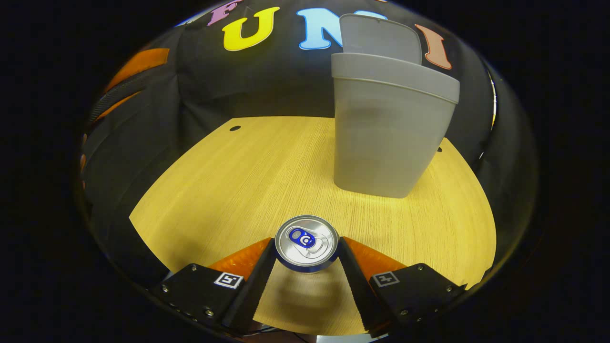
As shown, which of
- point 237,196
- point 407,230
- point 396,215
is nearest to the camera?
point 407,230

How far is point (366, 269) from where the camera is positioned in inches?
3.22

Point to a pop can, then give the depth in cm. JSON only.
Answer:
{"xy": [306, 243], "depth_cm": 12.3}

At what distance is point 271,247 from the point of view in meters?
0.13

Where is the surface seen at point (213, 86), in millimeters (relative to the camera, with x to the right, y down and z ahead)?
(-478, -518, 528)

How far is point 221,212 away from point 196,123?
27.70 inches

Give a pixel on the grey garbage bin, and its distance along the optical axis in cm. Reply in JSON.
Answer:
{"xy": [388, 133], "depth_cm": 17.9}

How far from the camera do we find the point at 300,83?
0.49 m

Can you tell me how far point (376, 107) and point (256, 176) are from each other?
286 millimetres

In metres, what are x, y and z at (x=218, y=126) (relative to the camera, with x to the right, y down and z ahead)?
(-0.477, -0.307, 0.679)

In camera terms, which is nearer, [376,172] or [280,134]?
[376,172]

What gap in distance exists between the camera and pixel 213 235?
223 mm

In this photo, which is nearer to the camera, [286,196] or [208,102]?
[286,196]

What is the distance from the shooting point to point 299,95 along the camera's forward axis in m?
0.53

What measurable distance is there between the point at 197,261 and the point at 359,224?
12.07 inches

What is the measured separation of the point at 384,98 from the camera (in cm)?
14.4

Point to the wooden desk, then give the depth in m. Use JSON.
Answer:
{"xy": [257, 166], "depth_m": 0.357}

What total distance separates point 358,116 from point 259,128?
0.45m

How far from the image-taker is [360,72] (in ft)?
0.42

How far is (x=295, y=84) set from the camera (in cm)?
49.3
